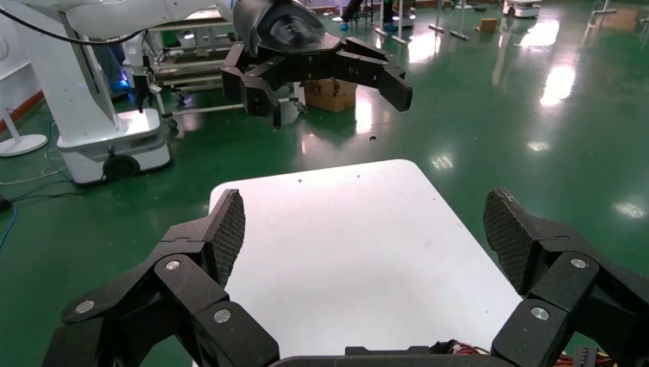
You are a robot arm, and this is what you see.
Estimate depth: the surface at (311,139).

2.92 metres

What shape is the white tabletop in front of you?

Rectangular with rounded corners

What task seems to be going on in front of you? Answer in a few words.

None yet; grippers are open over an empty table

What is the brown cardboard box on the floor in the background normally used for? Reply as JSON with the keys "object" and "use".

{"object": "cardboard box", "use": "storing or shipping items"}

Range to the white table at (349,236)?

0.86 metres

